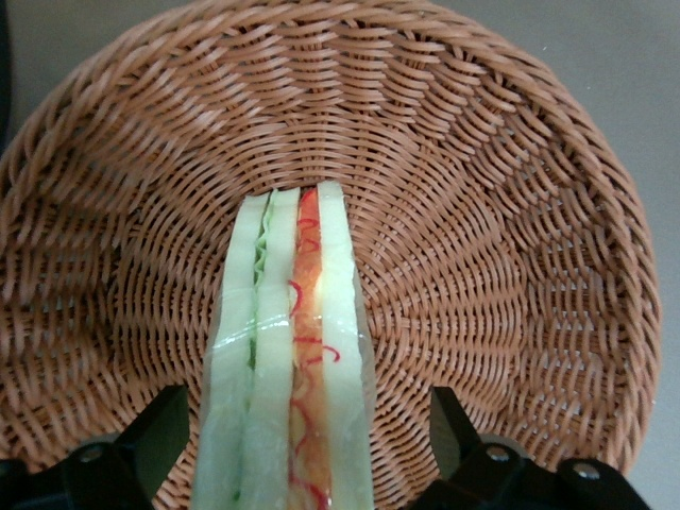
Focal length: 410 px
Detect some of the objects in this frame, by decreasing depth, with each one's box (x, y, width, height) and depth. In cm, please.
1. brown wicker basket: [0, 0, 660, 508], 21.2 cm
2. wrapped sandwich: [191, 182, 184, 328], 12.6 cm

